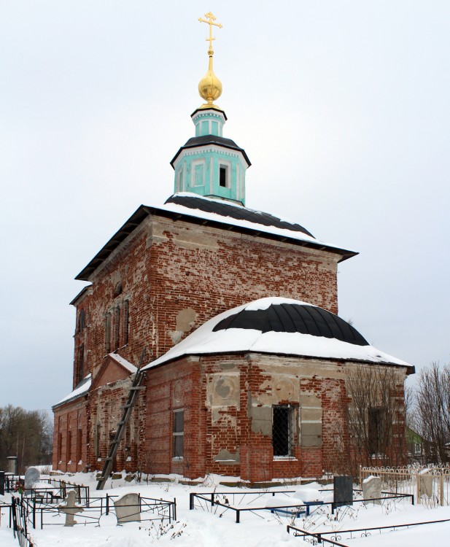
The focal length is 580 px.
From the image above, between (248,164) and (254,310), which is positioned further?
(248,164)

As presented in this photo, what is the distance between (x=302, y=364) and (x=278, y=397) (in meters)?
1.04

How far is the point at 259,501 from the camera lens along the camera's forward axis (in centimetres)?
1213

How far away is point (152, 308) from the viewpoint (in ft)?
55.6

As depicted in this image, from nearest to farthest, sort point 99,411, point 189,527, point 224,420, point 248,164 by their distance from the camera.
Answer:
1. point 189,527
2. point 224,420
3. point 99,411
4. point 248,164

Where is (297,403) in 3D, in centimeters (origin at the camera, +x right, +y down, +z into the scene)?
(179, 323, 1434)

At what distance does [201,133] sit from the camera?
2397 centimetres

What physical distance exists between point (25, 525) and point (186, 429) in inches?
233

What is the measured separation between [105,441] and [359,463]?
8.92m

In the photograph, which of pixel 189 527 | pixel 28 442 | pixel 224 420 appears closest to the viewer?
pixel 189 527

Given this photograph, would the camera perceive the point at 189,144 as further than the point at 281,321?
Yes

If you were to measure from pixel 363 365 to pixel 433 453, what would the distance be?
7.79 m

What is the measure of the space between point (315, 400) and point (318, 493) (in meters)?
3.90

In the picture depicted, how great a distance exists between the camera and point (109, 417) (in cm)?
1916

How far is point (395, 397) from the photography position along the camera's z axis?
51.0ft

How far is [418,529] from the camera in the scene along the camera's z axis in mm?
8445

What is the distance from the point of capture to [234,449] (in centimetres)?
1377

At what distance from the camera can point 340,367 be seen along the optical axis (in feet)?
49.5

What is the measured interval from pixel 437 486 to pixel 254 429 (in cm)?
423

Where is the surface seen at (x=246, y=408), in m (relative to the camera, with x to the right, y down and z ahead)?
(0.51, 3.23, 13.86)

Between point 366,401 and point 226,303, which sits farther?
point 226,303

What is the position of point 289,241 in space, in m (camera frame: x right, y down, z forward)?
(2.15, -1.09, 19.41)

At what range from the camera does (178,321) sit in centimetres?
1727
